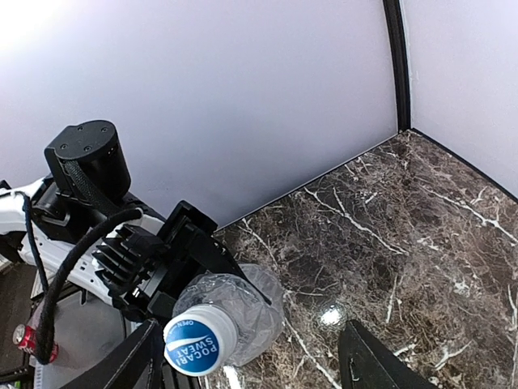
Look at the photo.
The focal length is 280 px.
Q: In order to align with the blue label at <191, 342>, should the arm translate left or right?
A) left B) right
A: A
